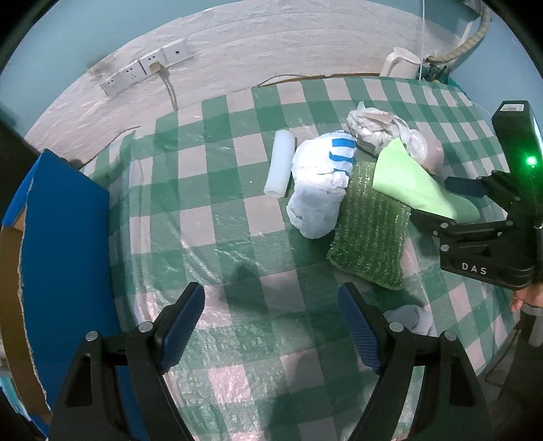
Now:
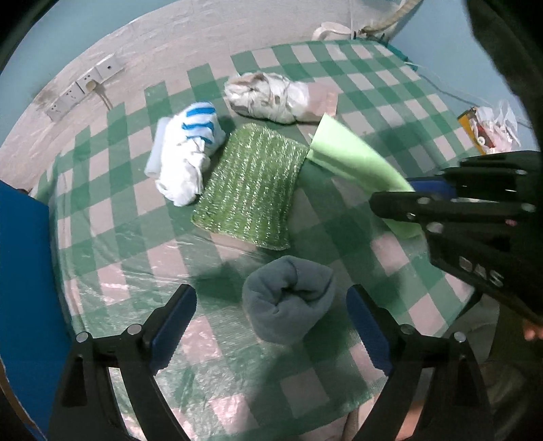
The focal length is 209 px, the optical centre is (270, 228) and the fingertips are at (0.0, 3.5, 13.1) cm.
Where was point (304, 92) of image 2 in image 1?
[424, 144]
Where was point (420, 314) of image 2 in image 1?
[471, 353]
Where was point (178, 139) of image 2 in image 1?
[321, 168]
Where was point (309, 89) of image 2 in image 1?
[426, 142]
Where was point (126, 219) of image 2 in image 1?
[234, 237]
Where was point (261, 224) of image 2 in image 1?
[388, 267]
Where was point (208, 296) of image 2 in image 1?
[322, 330]
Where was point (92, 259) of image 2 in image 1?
[182, 274]
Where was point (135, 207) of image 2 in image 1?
[246, 224]
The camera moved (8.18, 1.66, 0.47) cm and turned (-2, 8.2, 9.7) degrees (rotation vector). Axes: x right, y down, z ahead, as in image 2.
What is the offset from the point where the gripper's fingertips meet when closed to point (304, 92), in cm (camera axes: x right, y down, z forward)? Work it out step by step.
Match in image 1: (424, 144)
Lens distortion: too large to triangulate
Estimated depth ≈ 16.6 cm
Right of the camera ≈ 3.3 cm
Down from the camera ≈ -13.0 cm
From the fingertips = (right, down, depth) - fingertips = (3.3, -13.0, 16.6) - (0.0, 3.5, 13.1) = (3.3, -16.5, 3.5) cm
Would the fingertips close on that exact spot? no
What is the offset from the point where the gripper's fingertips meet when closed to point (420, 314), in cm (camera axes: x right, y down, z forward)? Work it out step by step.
Match in image 1: (471, 353)
Lens distortion: too large to triangulate
Estimated depth ≈ 13.7 cm
Right of the camera ≈ 13.3 cm
Down from the camera ≈ 7.6 cm
From the fingertips = (right, down, depth) - fingertips = (13.3, 7.6, 13.7) - (0.0, 3.5, 13.1) = (13.3, 4.1, 0.6) cm
Would the fingertips close on that exact spot? no
